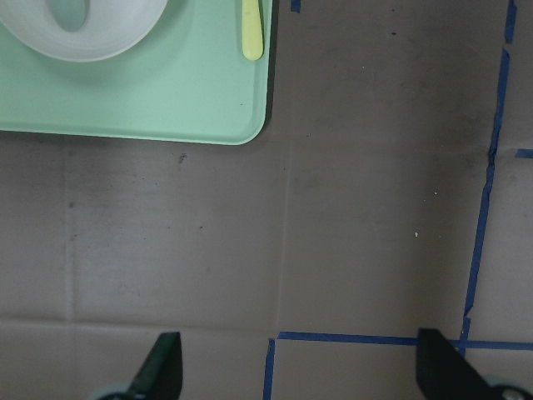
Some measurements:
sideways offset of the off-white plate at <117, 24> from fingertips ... 0.174 m to the left.
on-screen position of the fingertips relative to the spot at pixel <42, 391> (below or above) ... Above.
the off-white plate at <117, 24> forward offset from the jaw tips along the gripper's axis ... 0.273 m.
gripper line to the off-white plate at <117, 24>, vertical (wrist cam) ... 0.222 m up.
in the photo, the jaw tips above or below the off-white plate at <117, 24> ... Below.
